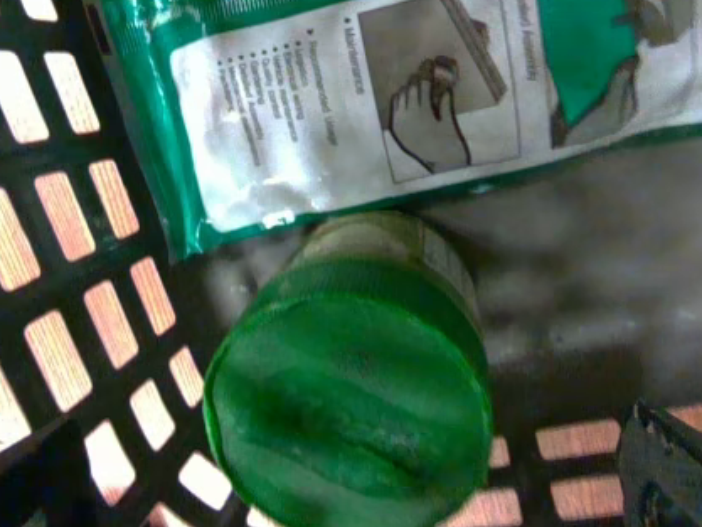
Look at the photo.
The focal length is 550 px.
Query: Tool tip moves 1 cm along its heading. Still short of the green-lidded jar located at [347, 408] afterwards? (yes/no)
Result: Yes
